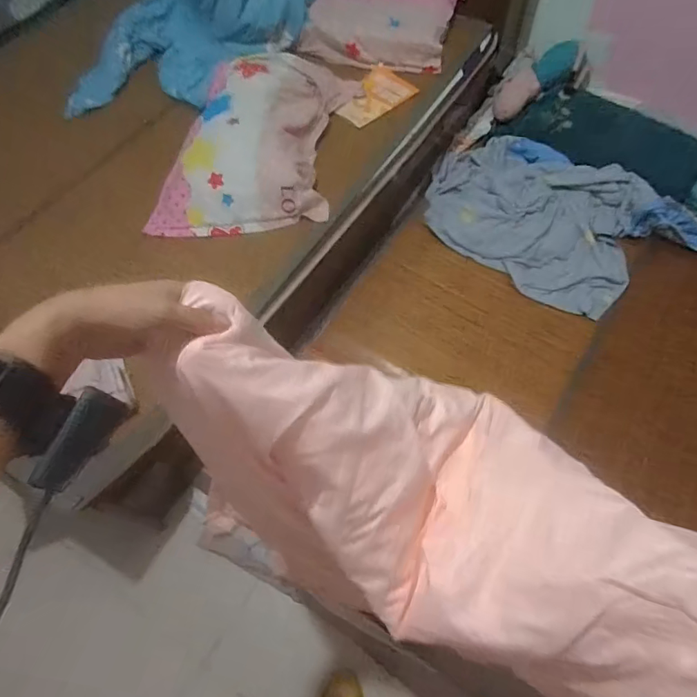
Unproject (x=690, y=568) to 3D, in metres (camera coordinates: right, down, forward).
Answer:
(0.261, 0.168, 0.367)

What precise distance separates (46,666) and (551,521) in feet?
4.11

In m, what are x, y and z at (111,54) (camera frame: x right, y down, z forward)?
(-0.774, -0.963, 1.590)

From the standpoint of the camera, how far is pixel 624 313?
157.4 centimetres

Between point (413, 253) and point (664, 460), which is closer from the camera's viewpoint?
point (664, 460)

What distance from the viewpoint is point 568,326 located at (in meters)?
1.48

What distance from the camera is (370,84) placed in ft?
5.01

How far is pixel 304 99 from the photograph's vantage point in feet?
4.50

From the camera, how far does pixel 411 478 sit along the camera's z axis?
1.654 ft

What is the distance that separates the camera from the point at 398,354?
1.52 m

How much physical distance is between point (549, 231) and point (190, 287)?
1440mm

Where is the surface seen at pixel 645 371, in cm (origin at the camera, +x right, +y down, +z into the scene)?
(90.2, 7.1, 146.6)

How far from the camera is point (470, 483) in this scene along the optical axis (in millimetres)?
555

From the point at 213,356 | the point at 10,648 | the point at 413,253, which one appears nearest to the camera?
the point at 213,356

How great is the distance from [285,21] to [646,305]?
1.48 m

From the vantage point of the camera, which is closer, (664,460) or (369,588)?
(369,588)

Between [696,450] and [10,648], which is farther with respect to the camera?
[696,450]

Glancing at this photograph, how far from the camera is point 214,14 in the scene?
148.6cm

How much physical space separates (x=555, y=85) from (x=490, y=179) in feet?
1.60

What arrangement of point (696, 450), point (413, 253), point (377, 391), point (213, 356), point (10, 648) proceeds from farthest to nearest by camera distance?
point (413, 253), point (696, 450), point (10, 648), point (377, 391), point (213, 356)

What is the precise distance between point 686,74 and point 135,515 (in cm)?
229.5

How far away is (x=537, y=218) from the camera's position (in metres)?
1.56

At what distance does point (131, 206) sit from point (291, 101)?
23.43 inches
